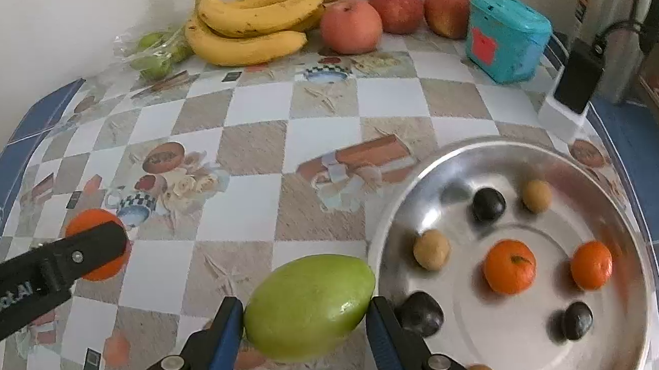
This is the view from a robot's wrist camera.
Question: Along the viewing direction, how far away is the round metal tray at (450, 179)? Reply in plain English.
Answer: It's roughly 0.209 m from the lens.

Question: Is the green mango at (304, 310)'s width under 0.071 m?
Answer: yes

Question: Need depth of the teal box at (507, 38) from the camera. Reply in plain English.
Answer: Roughly 0.221 m from the viewpoint.

